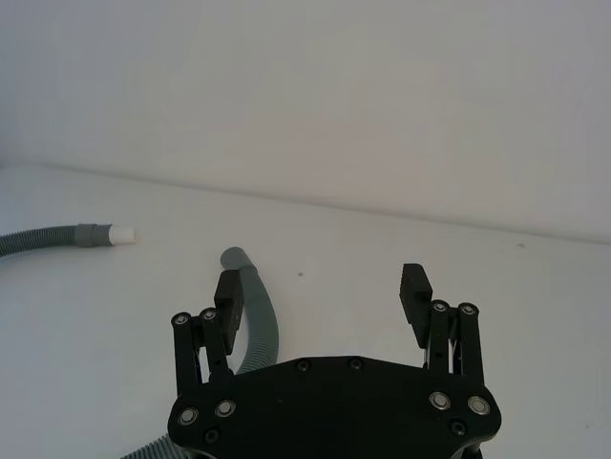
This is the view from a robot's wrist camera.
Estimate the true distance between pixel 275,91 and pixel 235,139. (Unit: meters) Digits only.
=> 0.086
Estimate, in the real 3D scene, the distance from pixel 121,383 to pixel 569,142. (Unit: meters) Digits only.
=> 0.451
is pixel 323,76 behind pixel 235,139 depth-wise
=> no
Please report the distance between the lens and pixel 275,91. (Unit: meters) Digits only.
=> 0.422
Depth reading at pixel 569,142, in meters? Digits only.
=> 0.363
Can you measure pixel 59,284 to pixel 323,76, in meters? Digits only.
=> 0.341
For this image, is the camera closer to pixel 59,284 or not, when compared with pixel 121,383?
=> no
